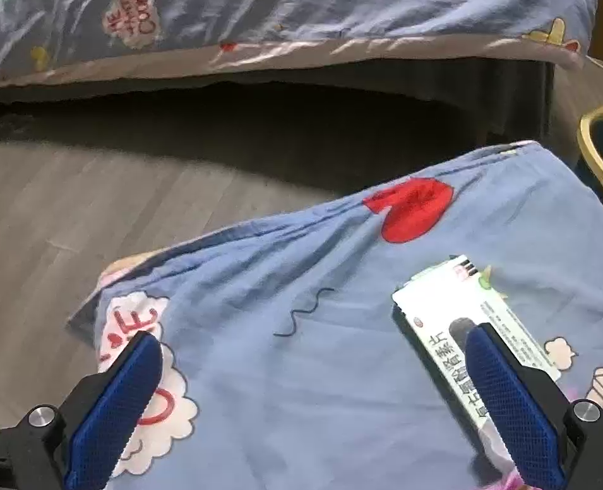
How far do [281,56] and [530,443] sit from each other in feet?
2.07

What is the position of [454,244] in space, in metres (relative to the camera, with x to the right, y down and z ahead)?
(0.138, 0.000, 0.332)

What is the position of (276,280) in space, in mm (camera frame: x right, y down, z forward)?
(-20, 28, 313)

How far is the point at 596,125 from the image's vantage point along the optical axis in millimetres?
409

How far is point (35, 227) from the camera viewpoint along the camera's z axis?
723mm

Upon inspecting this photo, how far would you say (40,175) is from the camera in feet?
2.74

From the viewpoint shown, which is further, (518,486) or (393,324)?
(393,324)

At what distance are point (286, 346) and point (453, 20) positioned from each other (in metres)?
0.46

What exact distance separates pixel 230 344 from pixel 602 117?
0.56 meters

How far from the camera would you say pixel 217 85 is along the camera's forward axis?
95.7 cm

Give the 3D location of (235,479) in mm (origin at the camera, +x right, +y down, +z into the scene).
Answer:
(-45, 157, 223)

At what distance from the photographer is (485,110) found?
0.58 meters

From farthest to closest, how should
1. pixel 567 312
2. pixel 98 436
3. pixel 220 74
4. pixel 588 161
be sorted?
pixel 220 74, pixel 588 161, pixel 567 312, pixel 98 436

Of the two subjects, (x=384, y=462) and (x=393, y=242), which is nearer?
(x=384, y=462)

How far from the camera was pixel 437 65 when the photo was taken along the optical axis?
1.815ft

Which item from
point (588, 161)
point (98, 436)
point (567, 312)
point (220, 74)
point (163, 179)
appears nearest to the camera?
point (98, 436)

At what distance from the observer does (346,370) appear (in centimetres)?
27.2

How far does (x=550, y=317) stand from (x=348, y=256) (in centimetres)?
18.5

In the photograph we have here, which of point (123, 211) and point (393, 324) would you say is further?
point (123, 211)

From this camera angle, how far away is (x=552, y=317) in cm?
27.6

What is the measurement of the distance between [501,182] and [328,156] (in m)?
0.45

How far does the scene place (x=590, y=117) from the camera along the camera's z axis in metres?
0.39

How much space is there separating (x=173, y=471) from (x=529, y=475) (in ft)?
0.77
